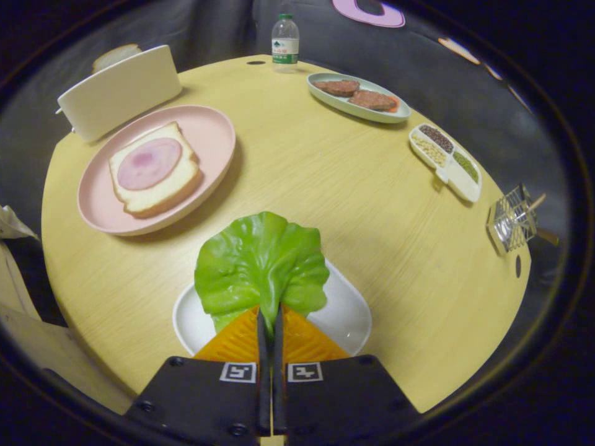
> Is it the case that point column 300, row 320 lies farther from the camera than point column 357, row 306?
No.
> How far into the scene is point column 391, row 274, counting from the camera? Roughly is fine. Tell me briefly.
18 cm.
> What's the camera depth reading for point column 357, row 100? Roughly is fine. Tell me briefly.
It's about 29 cm away.
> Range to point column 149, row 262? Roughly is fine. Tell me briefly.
Point column 149, row 262 sits about 15 cm away.
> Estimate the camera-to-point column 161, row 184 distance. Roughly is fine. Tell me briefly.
Looks like 16 cm.
